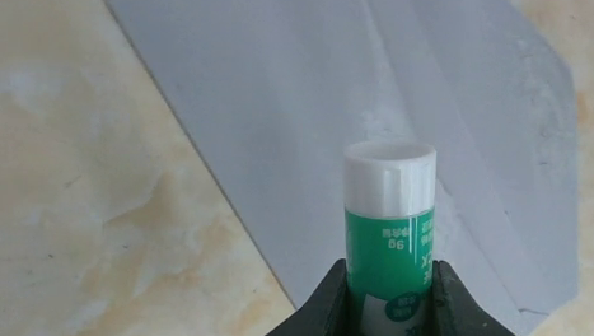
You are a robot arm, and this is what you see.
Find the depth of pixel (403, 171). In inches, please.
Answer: 4.2
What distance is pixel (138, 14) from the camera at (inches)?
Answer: 8.3
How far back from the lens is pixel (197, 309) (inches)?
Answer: 8.5
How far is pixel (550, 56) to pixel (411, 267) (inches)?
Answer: 8.0
